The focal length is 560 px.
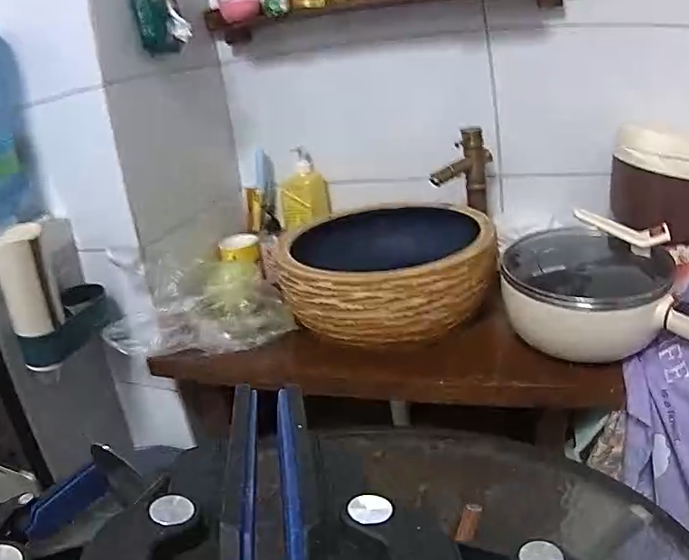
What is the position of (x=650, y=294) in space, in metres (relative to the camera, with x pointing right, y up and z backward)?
(0.424, -0.024, -0.682)

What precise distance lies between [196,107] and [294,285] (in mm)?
480

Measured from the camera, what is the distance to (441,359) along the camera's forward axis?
2.757ft

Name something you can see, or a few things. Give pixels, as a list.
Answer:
- round dark glass table (626,541)

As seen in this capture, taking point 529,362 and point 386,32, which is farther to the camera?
point 386,32

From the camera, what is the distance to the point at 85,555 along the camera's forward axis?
0.207 ft

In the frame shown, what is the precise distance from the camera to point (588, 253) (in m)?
0.808

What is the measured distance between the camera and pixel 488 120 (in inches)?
41.93

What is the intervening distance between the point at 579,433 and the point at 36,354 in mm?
870

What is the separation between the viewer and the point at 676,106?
93.4cm

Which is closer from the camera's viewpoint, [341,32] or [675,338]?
[675,338]

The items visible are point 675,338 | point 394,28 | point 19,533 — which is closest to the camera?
point 19,533

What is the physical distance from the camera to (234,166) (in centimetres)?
123.8

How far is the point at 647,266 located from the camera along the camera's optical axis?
73.9 cm

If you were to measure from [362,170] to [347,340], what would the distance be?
453 millimetres

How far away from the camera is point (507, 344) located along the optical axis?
2.786 ft

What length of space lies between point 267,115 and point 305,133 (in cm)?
9.7

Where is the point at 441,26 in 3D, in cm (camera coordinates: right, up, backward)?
(20.4, 49.5, -101.2)
